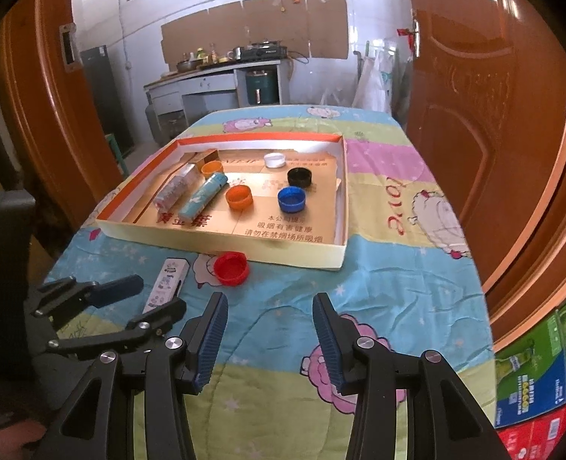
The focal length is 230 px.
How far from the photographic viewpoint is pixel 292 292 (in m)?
0.184

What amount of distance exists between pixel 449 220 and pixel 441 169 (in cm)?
58.2

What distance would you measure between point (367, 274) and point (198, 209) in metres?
0.193

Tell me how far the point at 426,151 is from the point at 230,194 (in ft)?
2.794

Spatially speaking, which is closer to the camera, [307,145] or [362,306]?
[362,306]

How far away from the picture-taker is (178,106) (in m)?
1.641

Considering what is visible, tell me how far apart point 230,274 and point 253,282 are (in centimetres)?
2.2

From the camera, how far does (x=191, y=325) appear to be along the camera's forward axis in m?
0.086

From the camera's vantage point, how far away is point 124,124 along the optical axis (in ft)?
7.029

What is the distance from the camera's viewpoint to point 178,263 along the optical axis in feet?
0.665

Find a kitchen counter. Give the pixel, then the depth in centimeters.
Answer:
(216, 81), 145.3 centimeters

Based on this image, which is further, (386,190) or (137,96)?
(137,96)

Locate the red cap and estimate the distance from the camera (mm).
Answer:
(232, 268), 202 mm

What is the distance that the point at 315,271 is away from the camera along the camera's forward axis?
0.197 meters

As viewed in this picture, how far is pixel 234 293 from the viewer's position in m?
0.186

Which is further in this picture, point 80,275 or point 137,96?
point 137,96

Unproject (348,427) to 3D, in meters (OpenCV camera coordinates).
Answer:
(0.045, 0.127, 0.105)

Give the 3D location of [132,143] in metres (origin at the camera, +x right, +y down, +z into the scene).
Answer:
(-1.889, -1.119, 2.349)

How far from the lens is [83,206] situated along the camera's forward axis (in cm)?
28.7
